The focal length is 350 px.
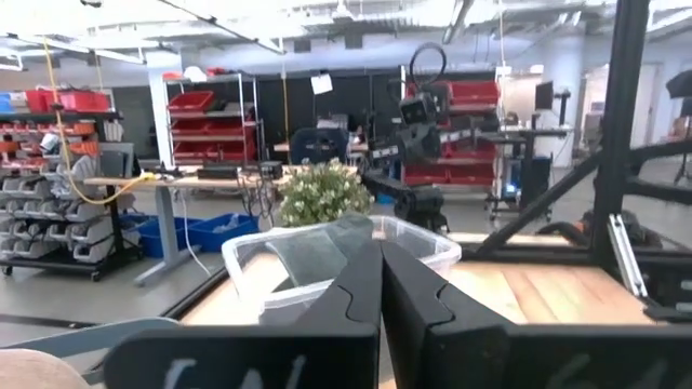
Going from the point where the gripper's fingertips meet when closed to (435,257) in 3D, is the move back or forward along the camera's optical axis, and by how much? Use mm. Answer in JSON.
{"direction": "forward", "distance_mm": 270}

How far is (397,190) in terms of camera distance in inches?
28.68

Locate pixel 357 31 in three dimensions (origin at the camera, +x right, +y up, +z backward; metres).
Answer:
(0.121, 2.399, -5.030)

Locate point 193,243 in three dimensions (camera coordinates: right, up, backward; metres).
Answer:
(-1.544, -0.452, -3.453)

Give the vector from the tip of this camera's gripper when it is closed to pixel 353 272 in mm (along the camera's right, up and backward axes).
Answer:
(-9, 2, 28)

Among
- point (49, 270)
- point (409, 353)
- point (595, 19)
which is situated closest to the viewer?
point (409, 353)

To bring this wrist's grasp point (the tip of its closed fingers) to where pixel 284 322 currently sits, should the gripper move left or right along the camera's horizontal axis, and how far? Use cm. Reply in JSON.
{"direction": "left", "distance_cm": 6.9}

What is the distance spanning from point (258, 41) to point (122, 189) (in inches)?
129.92

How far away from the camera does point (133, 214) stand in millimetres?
3442

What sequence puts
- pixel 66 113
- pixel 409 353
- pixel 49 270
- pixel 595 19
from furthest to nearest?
1. pixel 595 19
2. pixel 49 270
3. pixel 66 113
4. pixel 409 353

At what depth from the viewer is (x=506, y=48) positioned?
15.418 ft

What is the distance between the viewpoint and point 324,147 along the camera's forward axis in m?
2.738

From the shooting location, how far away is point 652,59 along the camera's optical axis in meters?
4.278

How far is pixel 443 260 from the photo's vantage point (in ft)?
1.244

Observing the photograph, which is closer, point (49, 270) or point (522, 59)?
point (49, 270)

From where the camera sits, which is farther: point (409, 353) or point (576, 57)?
point (576, 57)

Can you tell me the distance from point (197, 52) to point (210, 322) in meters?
5.810

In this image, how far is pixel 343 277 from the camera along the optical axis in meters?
0.080

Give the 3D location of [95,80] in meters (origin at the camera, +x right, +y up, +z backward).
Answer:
(-3.893, 1.809, -5.321)

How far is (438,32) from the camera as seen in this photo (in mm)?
4918

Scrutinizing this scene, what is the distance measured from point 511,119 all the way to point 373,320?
455.4 centimetres

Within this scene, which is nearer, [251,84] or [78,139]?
[78,139]

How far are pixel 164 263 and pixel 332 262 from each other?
3.191m

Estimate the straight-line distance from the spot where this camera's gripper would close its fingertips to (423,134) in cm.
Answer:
49.2

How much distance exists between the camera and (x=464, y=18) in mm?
4668

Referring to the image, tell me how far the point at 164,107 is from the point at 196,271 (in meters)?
3.315

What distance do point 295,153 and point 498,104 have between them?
2.648m
